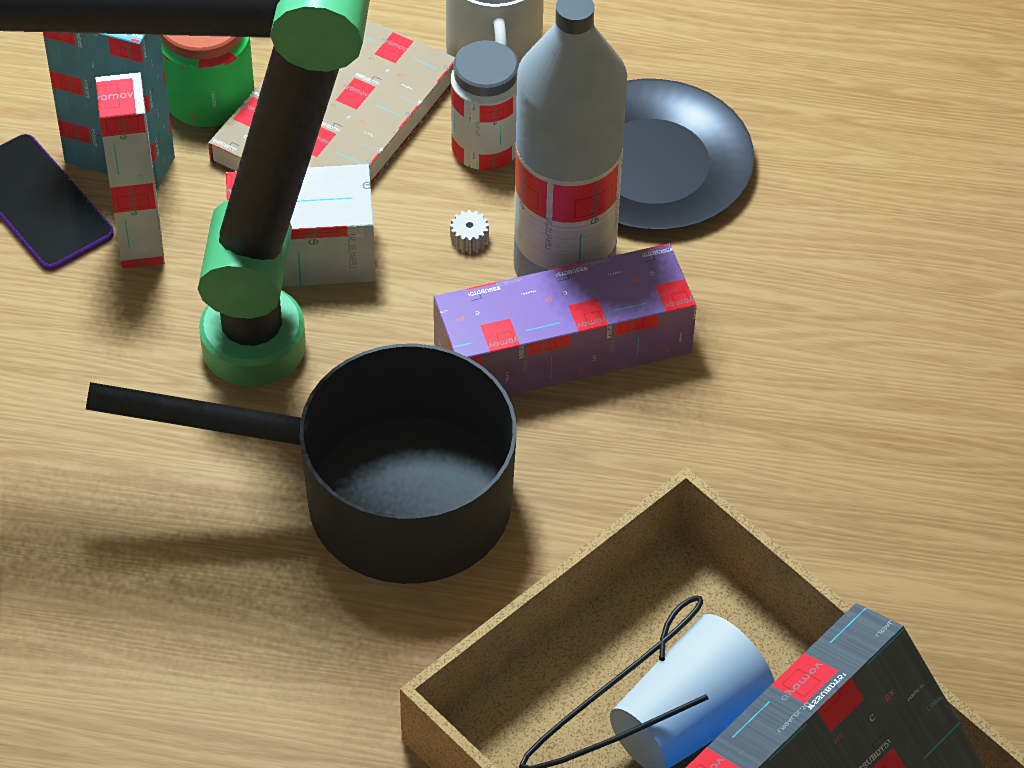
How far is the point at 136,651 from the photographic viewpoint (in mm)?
2224

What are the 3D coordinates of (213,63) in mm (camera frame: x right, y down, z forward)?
(-260, -279, 2488)

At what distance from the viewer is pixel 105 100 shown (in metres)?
2.31

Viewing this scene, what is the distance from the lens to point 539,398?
7.801 ft

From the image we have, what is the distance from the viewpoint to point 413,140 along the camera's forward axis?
2549 mm

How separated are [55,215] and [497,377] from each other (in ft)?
1.40

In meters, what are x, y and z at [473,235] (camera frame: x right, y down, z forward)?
(-0.033, -0.128, 2.459)

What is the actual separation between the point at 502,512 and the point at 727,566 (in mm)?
184

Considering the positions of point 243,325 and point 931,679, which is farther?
point 243,325

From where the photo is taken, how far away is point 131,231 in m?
2.42

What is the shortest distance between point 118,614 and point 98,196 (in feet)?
1.43

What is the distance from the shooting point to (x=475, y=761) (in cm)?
208.4

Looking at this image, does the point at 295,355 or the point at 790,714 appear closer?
the point at 790,714

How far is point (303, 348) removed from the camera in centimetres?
239.2

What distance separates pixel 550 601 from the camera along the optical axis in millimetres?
2199

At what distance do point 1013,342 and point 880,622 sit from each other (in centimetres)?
49.9

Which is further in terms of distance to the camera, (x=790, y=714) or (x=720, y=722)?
(x=720, y=722)
